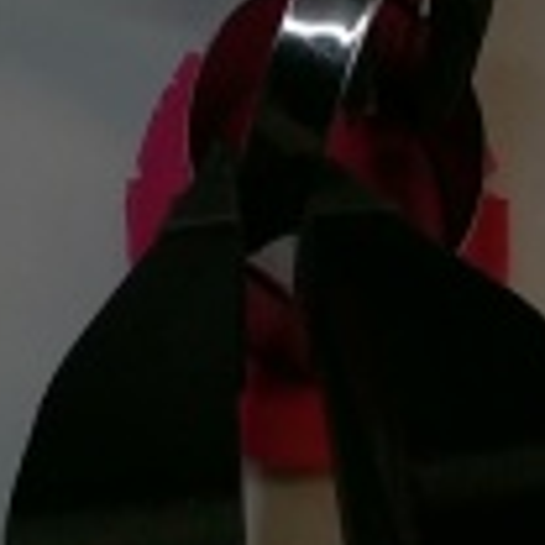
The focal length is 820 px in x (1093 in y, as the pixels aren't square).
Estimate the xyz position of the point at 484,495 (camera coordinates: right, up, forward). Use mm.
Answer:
(19, -15, 76)

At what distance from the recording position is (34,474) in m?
0.078

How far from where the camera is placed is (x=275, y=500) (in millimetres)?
156

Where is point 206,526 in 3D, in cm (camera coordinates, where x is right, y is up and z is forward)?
(-0.6, -1.7, 7.5)

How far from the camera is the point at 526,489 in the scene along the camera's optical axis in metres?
0.076

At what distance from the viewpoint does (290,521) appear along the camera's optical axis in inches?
6.11

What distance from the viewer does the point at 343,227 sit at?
0.394ft

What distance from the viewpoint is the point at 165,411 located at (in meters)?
0.088

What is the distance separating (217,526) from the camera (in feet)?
0.245

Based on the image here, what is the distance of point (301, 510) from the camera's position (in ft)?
0.509

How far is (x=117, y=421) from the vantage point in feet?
0.281

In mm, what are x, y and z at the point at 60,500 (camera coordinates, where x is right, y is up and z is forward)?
(-19, -15, 76)
